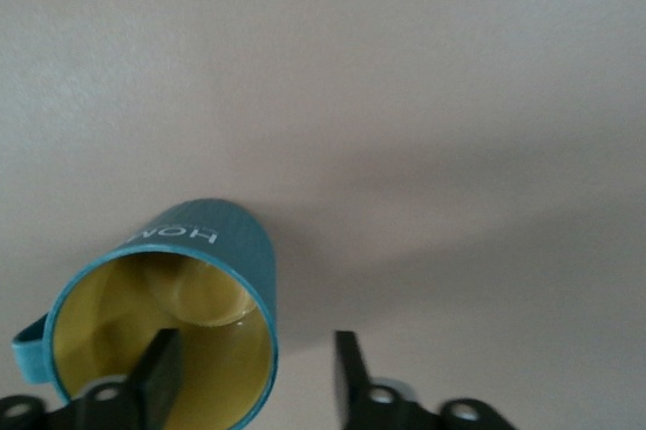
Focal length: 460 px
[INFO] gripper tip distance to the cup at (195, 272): 9.9 cm
